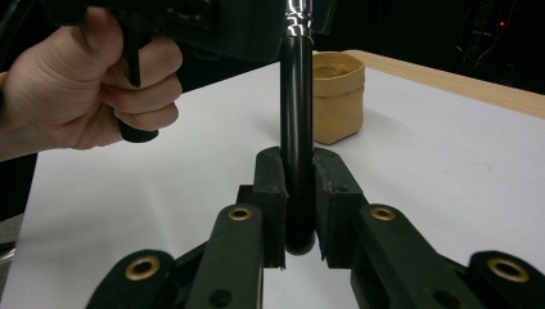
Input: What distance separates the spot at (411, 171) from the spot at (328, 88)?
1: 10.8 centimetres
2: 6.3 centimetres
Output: 1
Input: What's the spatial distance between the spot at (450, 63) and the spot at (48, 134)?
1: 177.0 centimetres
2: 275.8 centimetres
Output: 1
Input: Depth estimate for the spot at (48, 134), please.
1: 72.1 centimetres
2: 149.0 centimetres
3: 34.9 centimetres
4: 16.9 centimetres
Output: 4
